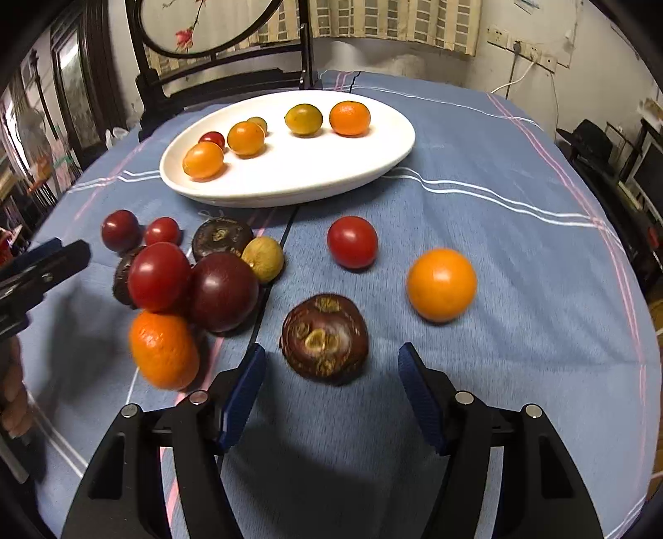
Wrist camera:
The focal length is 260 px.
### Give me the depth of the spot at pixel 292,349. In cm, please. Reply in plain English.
The spot at pixel 292,349 sits 11.1 centimetres from the camera.

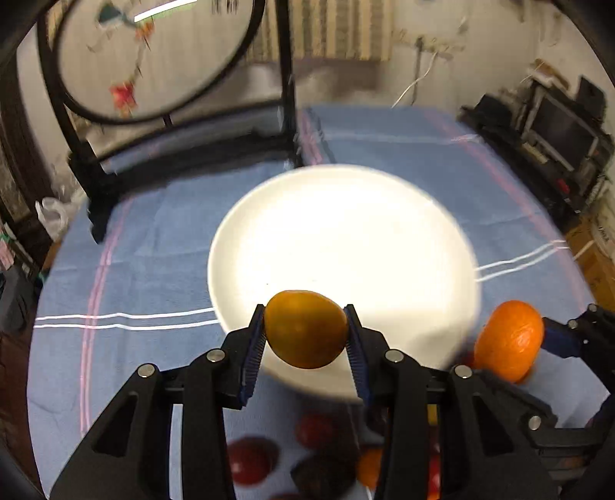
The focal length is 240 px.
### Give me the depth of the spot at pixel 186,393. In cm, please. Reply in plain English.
The spot at pixel 186,393 sits 5.7 centimetres from the camera.

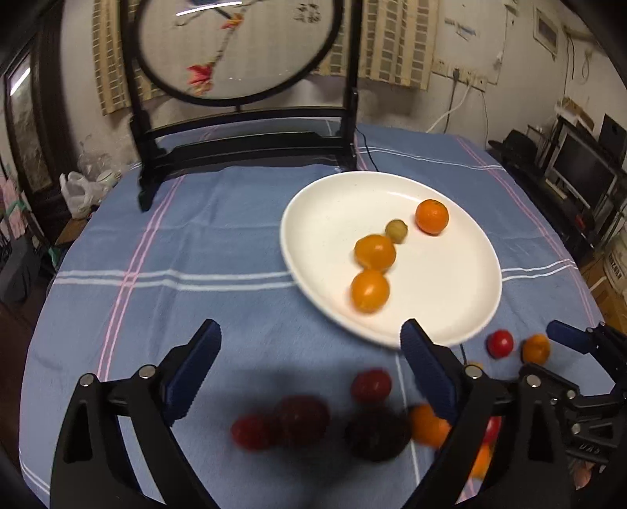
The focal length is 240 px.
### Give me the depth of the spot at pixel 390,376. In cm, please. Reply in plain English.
The spot at pixel 390,376 sits 17.7 centimetres from the camera.

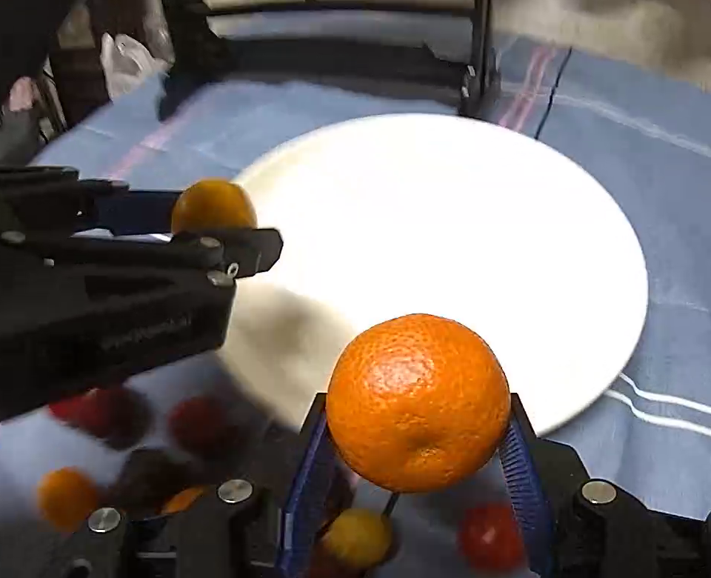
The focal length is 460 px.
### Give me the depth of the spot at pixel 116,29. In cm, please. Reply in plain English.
The spot at pixel 116,29 sits 122.0 centimetres from the camera.

